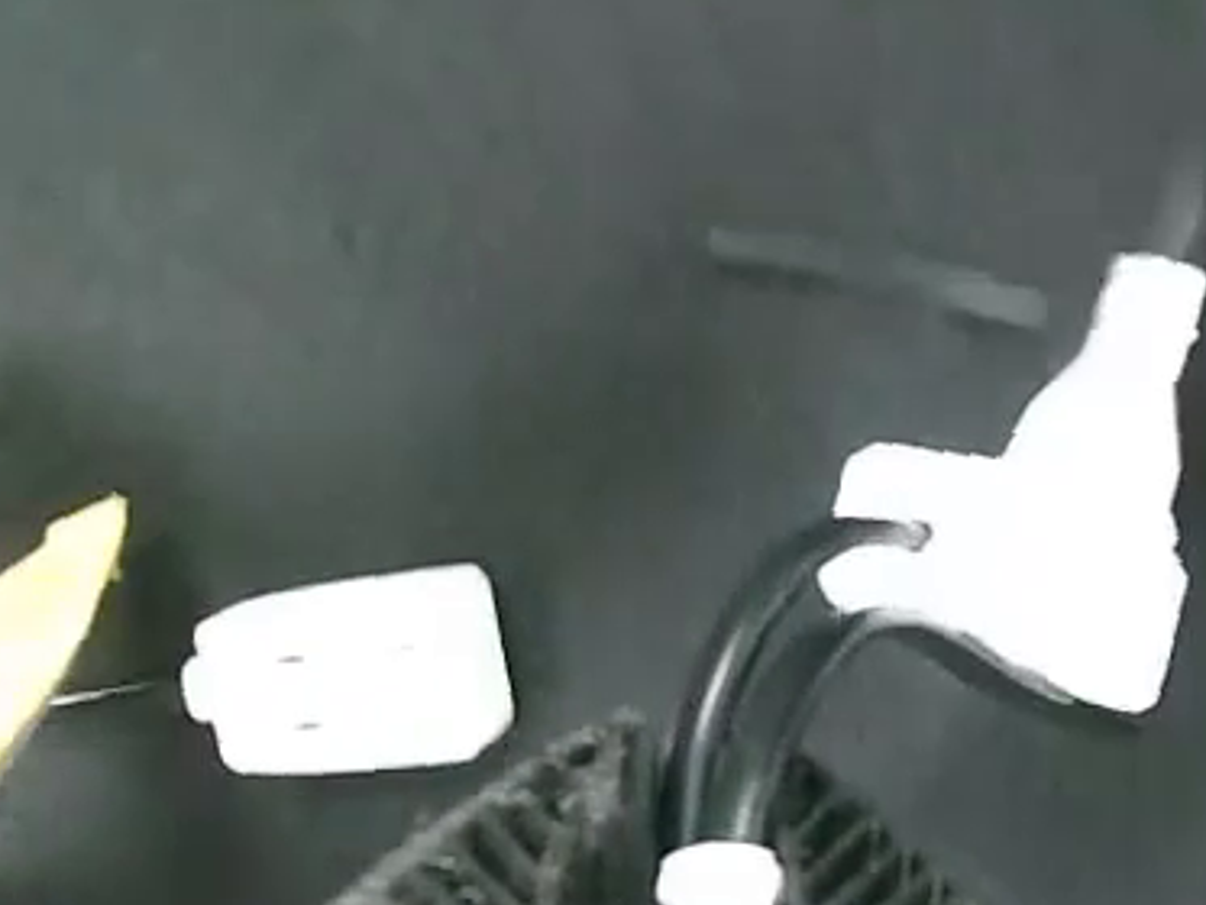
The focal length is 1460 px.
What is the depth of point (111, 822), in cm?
28.1
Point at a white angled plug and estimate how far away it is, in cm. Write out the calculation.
Pixel: (370, 670)
Opposite edges: (187, 700), (501, 657)
Span in the image = √((501 - 187)² + (700 - 657)²) = 317 px
Actual span ≈ 5.5 cm
Distance = focal length × actual span / span in the image = 1460 × 5.5 / 317 = 25.3 cm
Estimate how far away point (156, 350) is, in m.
0.259
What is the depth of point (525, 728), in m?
0.266
